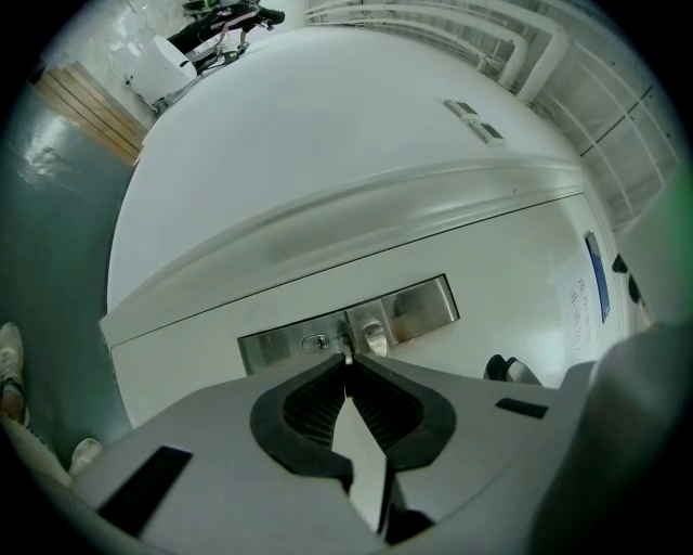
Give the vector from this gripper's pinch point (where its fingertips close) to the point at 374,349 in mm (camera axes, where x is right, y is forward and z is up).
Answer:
(19, 36, -17)

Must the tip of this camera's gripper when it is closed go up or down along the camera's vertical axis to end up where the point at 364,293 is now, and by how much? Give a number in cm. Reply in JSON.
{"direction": "up", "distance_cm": 3.0}

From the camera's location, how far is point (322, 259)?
0.742 ft

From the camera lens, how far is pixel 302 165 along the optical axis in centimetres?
25.6

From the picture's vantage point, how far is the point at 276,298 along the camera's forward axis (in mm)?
224

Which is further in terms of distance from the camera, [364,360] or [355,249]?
[355,249]

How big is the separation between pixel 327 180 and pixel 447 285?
240 mm

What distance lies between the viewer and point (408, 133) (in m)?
0.26

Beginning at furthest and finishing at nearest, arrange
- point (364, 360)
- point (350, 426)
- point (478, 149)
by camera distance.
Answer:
point (478, 149) > point (350, 426) > point (364, 360)

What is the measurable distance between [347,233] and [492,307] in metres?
0.25

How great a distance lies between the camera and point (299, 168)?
0.26 meters

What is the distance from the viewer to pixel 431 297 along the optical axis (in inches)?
8.13

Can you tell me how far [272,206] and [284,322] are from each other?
0.17 meters

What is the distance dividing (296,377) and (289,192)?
0.845ft

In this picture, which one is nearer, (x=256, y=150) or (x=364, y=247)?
(x=364, y=247)

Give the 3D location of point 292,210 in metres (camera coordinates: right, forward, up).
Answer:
(-0.075, 0.217, 0.092)

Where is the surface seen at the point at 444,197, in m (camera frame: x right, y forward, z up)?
(0.154, 0.218, 0.121)

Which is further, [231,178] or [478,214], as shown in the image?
[231,178]

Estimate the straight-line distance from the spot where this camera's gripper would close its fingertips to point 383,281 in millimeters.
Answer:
125

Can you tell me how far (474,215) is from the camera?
22.3cm

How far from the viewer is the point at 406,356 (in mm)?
199

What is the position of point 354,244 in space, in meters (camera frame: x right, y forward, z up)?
(0.012, 0.224, 0.043)

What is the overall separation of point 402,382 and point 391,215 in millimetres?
210

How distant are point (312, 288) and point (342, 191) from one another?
0.14m

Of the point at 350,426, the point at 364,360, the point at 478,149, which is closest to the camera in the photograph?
the point at 364,360

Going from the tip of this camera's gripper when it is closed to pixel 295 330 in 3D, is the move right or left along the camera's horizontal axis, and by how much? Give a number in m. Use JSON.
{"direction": "left", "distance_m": 0.077}

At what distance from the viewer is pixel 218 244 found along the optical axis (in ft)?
0.73
